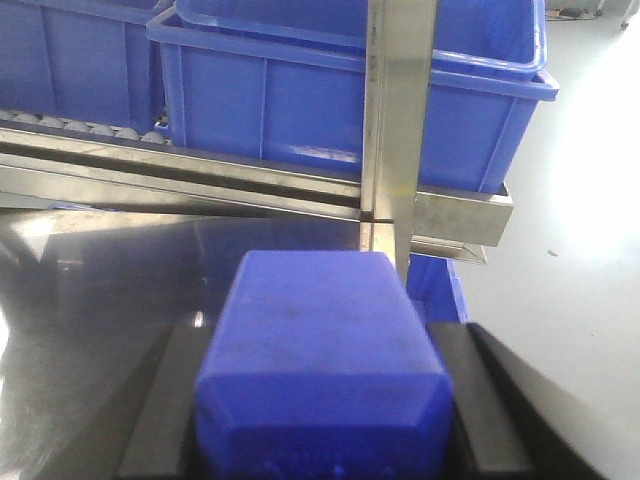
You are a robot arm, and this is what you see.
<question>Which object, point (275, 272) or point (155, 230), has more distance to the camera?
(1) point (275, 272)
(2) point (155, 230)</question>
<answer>2</answer>
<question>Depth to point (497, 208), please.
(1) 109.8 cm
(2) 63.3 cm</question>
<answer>2</answer>
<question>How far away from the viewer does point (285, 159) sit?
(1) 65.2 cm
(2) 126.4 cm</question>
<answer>1</answer>
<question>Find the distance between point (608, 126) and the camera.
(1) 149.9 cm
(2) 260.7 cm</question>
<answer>2</answer>
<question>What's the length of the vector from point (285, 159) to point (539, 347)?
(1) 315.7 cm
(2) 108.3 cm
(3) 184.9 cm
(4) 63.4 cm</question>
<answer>2</answer>
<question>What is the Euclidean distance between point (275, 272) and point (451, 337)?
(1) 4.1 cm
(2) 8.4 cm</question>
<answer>1</answer>
